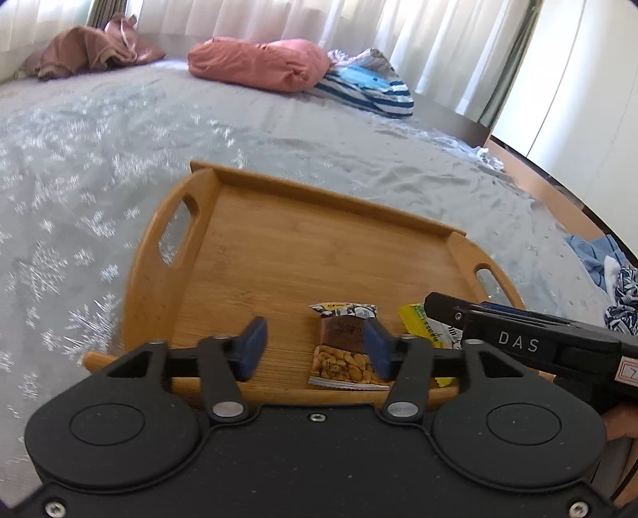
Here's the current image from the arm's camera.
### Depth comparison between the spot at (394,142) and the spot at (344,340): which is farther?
The spot at (394,142)

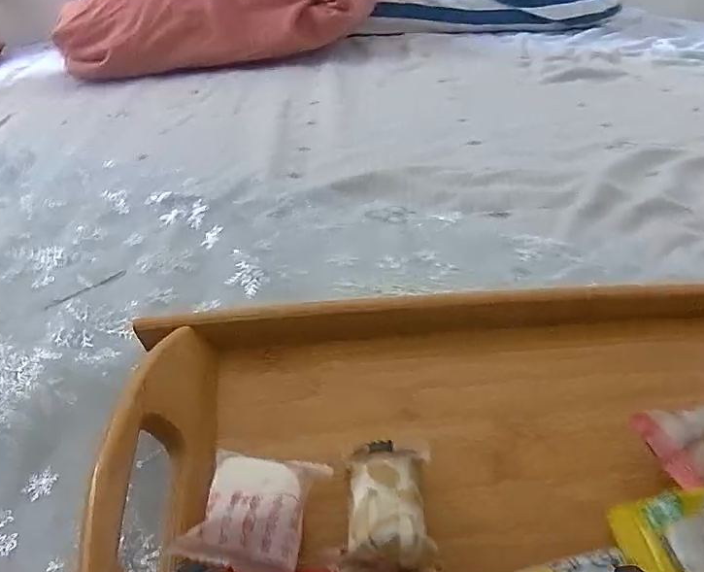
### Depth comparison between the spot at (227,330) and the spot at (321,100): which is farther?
The spot at (321,100)

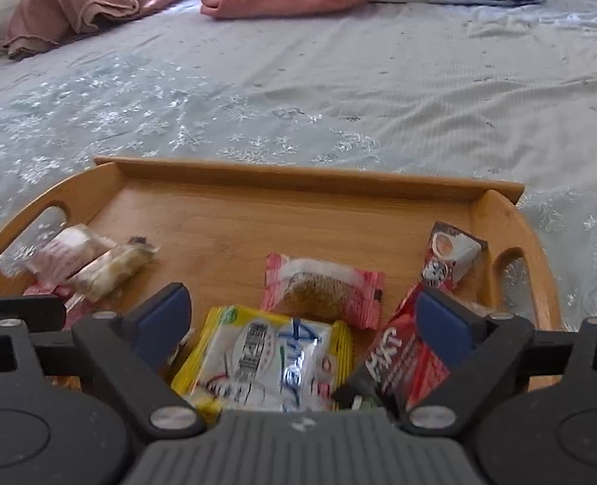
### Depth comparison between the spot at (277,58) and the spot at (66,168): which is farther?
The spot at (277,58)

